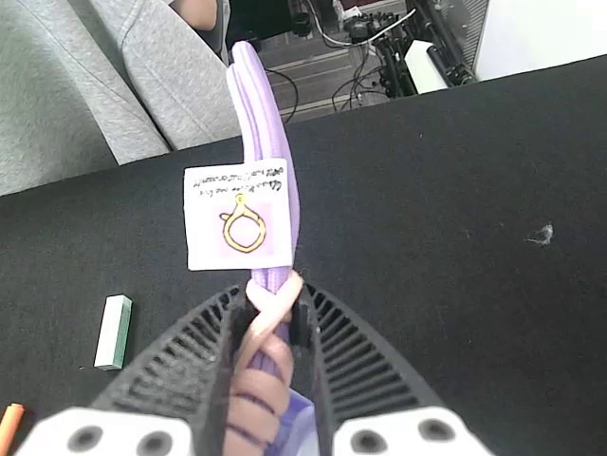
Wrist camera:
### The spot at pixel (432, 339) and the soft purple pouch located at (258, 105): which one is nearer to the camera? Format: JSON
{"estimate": "soft purple pouch located at (258, 105)"}

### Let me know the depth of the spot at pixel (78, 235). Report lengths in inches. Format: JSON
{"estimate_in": 17.3}

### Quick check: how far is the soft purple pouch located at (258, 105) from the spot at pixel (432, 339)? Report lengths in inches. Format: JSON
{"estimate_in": 9.6}

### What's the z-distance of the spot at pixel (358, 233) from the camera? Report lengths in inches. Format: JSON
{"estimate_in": 14.5}

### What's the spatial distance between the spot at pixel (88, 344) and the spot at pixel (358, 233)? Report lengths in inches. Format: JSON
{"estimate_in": 10.1}

